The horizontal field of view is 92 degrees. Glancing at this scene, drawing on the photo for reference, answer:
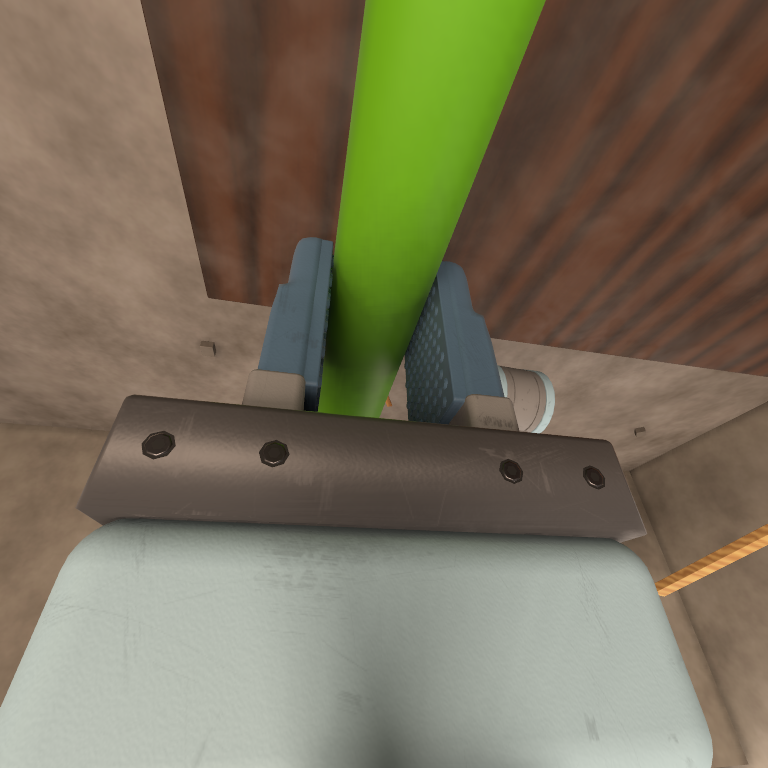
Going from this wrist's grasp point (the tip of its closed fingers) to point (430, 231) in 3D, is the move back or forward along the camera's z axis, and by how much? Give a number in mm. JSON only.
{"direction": "back", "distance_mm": 42}

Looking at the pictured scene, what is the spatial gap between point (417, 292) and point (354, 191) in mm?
30

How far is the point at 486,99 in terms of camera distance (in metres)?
0.066

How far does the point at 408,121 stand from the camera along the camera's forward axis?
2.66 inches

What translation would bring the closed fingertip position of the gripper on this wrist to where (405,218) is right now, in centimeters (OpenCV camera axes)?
(0.8, -0.6, -4.6)

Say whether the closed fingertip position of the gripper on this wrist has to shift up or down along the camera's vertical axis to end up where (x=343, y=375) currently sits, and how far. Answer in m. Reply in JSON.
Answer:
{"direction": "down", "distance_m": 0.027}

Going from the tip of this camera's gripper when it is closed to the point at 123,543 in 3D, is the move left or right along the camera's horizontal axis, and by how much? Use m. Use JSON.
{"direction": "left", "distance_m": 0.032}

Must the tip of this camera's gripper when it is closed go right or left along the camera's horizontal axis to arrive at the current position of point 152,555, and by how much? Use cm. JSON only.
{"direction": "left", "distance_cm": 2.8}

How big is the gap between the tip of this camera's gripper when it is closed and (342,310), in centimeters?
2.2

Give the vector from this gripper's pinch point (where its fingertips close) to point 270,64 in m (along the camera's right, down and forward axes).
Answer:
(-0.060, -0.149, 0.082)

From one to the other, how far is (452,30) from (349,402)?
107 mm

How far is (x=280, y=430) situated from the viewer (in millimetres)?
65

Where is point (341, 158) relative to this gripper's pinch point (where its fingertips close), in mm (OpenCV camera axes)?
(-25, -122, 123)

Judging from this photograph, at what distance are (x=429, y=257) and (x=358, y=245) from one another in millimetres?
18

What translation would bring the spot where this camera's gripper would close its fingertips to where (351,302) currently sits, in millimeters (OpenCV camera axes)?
(-6, 7, -23)

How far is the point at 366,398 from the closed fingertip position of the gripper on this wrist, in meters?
0.038

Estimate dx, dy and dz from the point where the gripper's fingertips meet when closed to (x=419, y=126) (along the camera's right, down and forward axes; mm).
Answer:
(10, -17, -60)

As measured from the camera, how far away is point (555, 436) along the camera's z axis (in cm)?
7.7

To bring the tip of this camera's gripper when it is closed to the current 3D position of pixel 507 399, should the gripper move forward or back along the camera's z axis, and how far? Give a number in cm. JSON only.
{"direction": "back", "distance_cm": 4.1}

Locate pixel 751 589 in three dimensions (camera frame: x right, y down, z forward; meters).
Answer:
(1.549, 0.866, 1.570)
